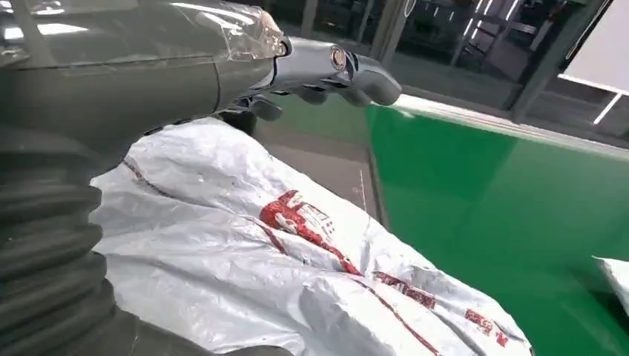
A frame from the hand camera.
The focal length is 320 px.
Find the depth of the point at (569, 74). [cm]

Somewhere near 230.3 cm.

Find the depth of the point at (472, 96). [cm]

Somewhere near 276.6 cm.

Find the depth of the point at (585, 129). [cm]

Somewhere near 271.7 cm.

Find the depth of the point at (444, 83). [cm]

Somewhere near 274.0 cm.

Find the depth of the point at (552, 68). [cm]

Somewhere near 247.1 cm.

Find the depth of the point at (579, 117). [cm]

Somewhere near 268.6 cm.

